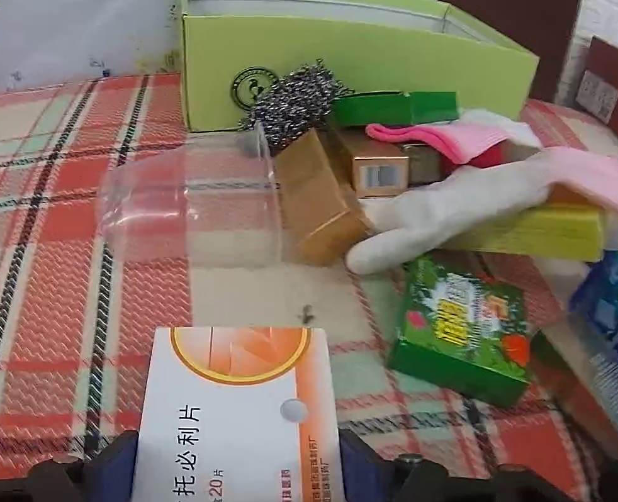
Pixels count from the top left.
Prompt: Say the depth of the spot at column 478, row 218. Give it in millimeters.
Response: ~198mm.

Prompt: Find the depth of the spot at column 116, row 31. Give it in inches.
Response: ~15.7in.

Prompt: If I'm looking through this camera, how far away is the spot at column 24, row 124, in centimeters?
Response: ~32.0cm.

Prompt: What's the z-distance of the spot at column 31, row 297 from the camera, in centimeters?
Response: ~19.4cm.

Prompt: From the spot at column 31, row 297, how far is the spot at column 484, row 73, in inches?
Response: ~13.6in.

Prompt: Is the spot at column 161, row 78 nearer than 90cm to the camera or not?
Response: Yes.

